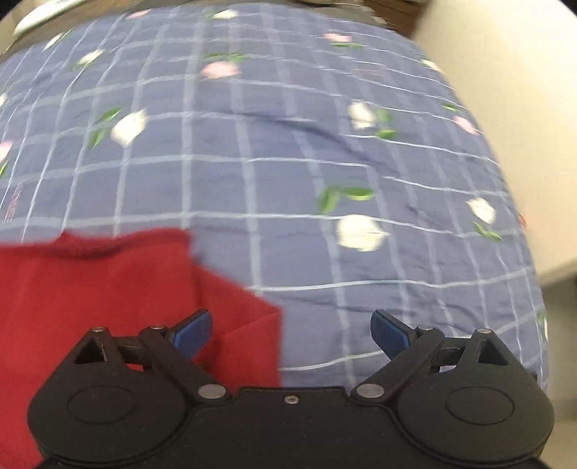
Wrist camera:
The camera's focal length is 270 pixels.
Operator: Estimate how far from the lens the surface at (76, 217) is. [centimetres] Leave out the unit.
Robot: 21.0
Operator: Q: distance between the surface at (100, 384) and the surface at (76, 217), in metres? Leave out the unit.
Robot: 0.246
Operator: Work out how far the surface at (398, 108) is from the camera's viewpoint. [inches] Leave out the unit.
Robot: 13.8
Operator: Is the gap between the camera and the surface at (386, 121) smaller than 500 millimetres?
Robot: Yes
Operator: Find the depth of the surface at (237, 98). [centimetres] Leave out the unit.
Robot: 29.3
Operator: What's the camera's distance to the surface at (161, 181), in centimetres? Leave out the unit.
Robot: 24.1
